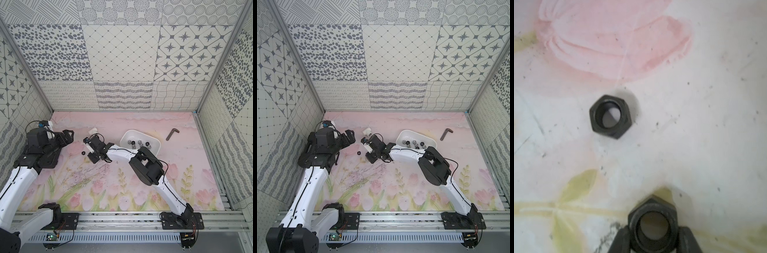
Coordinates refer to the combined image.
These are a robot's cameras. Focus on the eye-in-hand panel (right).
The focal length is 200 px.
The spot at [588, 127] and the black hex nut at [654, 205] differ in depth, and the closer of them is the black hex nut at [654, 205].
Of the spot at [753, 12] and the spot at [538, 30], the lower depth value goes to the spot at [753, 12].
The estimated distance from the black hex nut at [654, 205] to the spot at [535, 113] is 9.3 centimeters.
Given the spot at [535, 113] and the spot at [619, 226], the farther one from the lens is the spot at [535, 113].
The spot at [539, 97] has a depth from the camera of 13.1 centimeters.
